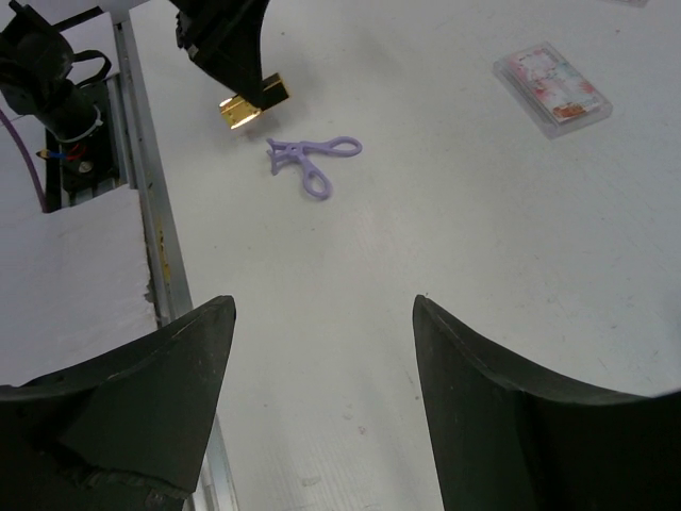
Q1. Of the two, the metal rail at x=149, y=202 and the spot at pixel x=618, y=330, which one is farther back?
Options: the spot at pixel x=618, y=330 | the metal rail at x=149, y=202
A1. the metal rail at x=149, y=202

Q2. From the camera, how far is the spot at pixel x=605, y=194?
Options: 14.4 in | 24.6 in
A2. 14.4 in

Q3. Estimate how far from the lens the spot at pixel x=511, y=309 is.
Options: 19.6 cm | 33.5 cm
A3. 33.5 cm

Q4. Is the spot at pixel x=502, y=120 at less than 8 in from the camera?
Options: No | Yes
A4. No

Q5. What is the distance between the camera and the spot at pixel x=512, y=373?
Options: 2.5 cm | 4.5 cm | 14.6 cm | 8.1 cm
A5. 8.1 cm

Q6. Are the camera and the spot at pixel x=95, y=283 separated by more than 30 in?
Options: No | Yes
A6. No

